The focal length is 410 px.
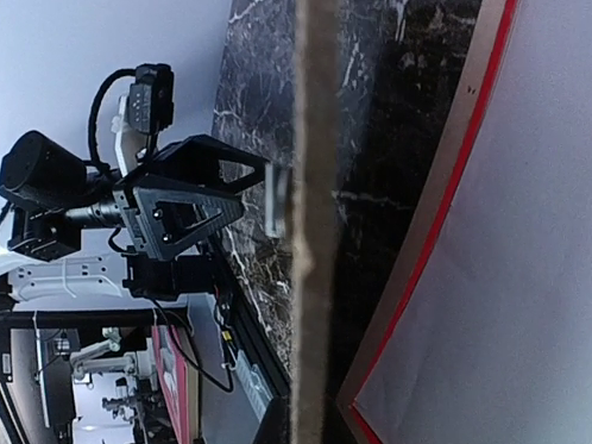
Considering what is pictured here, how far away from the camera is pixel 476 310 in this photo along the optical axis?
0.20m

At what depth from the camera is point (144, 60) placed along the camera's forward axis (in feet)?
2.13

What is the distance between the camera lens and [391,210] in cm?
27.3

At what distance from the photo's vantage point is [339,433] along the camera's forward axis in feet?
0.24

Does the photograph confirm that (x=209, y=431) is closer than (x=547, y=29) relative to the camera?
No

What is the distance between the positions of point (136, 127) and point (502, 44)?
265mm

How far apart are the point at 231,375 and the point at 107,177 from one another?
38.7 centimetres

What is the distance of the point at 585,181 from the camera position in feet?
0.48

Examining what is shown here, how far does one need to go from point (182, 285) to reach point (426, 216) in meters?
0.48

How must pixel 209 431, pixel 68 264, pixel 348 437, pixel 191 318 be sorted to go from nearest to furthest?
pixel 348 437 → pixel 68 264 → pixel 209 431 → pixel 191 318

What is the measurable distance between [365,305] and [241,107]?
36.9 centimetres

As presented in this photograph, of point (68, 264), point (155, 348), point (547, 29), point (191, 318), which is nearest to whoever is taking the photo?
point (547, 29)

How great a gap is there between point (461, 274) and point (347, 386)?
0.14m

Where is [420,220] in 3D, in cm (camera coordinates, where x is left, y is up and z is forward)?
(-7.1, 0.0, 22.5)

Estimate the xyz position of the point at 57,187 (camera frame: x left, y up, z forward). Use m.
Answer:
(0.199, 0.027, 0.300)

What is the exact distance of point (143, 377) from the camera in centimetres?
136.6

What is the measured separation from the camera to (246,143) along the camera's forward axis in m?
0.54

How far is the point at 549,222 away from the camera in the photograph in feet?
0.54

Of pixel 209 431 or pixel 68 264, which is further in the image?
pixel 209 431

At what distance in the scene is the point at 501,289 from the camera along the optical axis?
0.19 metres

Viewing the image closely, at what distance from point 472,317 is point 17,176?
34.7 cm

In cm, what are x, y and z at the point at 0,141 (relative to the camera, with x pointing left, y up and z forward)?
(54.2, 14.2, 60.0)
